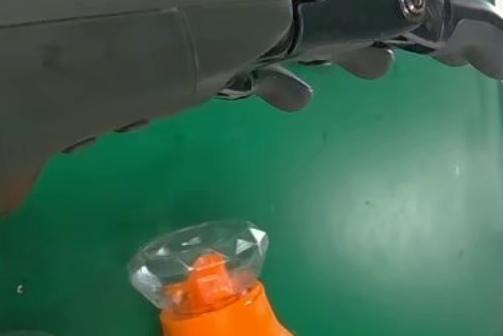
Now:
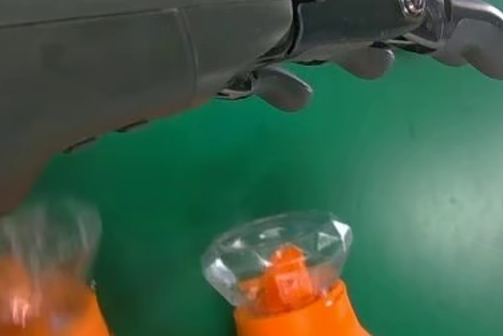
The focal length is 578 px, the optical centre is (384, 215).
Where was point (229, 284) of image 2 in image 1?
[154, 288]
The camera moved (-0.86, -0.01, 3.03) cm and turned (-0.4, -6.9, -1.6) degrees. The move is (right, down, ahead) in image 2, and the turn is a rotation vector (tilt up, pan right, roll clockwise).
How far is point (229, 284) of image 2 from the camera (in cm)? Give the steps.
In image 1: (154, 288)
Lens distortion: small
Corrected for the turn = (154, 288) rotated by (0.4, 6.9, 1.6) degrees = (230, 276)
Shift in y = 276 - 284 = -8 px, too small to triangulate
Estimated depth ≈ 23.1 cm
